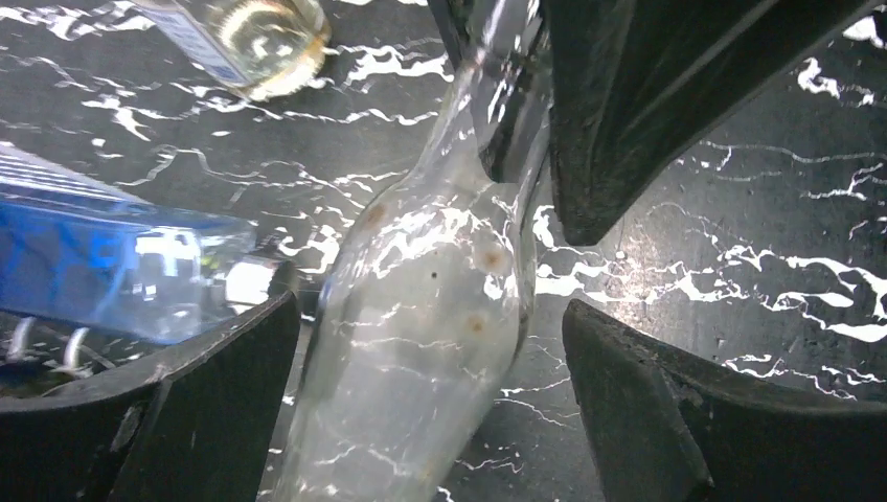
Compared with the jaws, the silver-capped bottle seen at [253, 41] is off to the left.
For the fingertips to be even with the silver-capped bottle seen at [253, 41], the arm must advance 18 centimeters.
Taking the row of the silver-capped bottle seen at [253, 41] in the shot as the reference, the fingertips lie below it.
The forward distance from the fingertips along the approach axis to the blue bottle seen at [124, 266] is 6 centimeters.
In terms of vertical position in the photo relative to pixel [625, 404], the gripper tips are further up.
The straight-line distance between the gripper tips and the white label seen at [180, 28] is 21 centimeters.
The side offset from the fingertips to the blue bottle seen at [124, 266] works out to 15 centimeters to the left.
